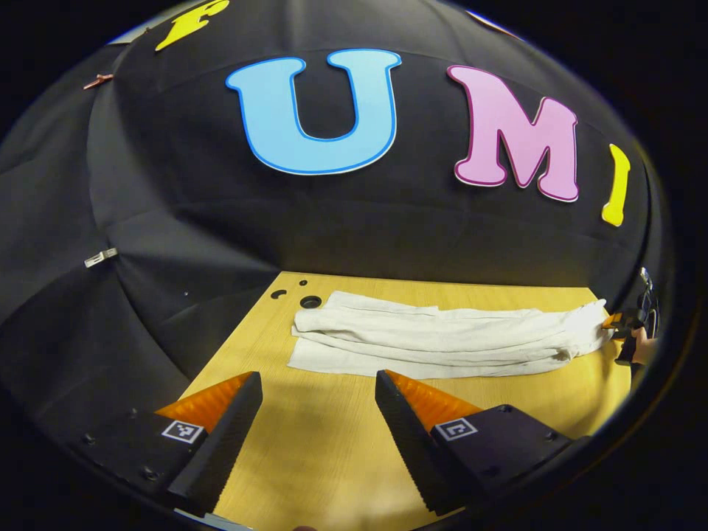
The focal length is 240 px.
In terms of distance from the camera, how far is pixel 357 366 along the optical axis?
38.5 centimetres

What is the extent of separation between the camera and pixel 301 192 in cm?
44.0

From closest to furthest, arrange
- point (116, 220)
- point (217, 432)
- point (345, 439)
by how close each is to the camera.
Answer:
point (217, 432)
point (345, 439)
point (116, 220)

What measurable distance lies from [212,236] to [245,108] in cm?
38.0

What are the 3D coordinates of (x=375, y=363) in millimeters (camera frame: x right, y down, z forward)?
(43, 200, 390)

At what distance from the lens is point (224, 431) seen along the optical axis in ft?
0.227

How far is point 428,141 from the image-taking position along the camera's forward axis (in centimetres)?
34.4

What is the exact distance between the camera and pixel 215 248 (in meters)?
0.546

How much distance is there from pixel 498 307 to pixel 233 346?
0.626 m

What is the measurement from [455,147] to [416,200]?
5.77 inches

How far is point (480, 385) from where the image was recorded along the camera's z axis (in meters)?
0.337

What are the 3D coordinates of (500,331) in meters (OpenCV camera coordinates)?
(0.332, 0.160, 0.431)

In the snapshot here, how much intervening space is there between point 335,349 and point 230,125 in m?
0.529

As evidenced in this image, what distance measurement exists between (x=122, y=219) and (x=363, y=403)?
707mm

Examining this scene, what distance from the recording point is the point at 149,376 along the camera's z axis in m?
0.417

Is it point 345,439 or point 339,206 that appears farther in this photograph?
point 339,206

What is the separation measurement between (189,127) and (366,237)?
486mm

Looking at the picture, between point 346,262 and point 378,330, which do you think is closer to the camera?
point 378,330

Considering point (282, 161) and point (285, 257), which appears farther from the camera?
point (285, 257)

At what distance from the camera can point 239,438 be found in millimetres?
81

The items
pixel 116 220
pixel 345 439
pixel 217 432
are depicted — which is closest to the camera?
pixel 217 432

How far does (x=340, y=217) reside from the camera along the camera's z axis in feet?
1.584

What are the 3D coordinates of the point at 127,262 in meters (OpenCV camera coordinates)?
(-0.572, -0.012, 0.394)
